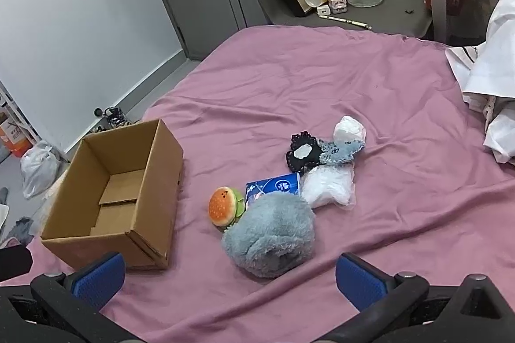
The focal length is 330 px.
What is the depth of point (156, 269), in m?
0.42
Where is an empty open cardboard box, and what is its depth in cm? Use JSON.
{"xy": [119, 197], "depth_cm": 52.0}
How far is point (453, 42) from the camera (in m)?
0.72
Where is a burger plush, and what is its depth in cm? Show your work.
Pixel: (226, 206)
Endpoints: (212, 223), (237, 191)
Apparent size = √((237 − 212)² + (223 − 191)²) = 41 px
Actual size ≈ 5.2 cm
Distance = focal length × actual size / apparent size = 330 × 5.2 / 41 = 41.9 cm
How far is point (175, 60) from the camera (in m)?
1.82
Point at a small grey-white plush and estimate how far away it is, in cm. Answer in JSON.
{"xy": [339, 153], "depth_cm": 39.4}
